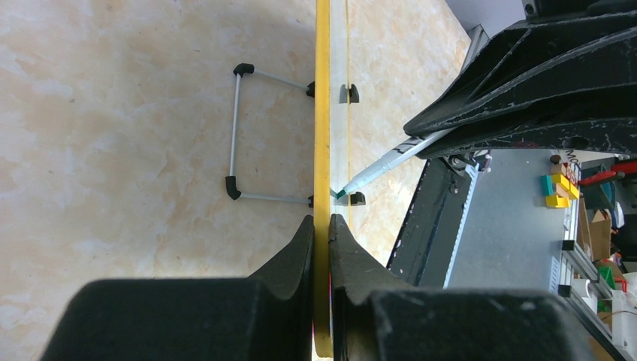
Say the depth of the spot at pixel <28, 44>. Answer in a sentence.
The spot at pixel <28, 44> lies at roughly 10.6 inches from the camera.
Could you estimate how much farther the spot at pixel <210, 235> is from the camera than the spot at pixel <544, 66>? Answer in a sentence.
From the viewpoint, the spot at pixel <210, 235> is farther than the spot at pixel <544, 66> by approximately 7.4 inches.
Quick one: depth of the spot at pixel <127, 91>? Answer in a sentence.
The spot at pixel <127, 91> sits 12.0 inches from the camera.
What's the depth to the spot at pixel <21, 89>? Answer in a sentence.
The spot at pixel <21, 89> sits 10.3 inches from the camera.
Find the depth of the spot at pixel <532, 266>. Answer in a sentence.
Seen from the camera, the spot at pixel <532, 266> lies at a depth of 28.0 inches.
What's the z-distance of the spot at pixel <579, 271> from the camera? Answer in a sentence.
From the viewpoint of this photo, the spot at pixel <579, 271> is 33.1 inches away.
